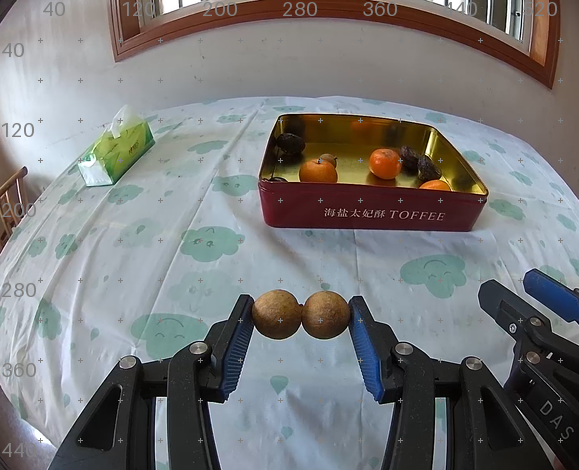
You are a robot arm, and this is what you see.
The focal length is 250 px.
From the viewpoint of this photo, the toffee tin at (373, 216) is 21.9 centimetres away.
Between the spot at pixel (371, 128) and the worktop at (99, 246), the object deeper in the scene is the spot at pixel (371, 128).
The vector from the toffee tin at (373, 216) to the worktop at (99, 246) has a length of 31.2 centimetres.
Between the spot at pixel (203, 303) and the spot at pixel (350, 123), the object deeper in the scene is the spot at pixel (350, 123).
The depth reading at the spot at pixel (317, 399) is 13.2 centimetres.
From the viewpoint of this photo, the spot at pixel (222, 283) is 19.9 centimetres away.
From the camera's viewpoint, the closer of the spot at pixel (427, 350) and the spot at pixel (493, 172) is the spot at pixel (427, 350).
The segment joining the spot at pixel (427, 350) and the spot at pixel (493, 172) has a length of 36.0 centimetres.
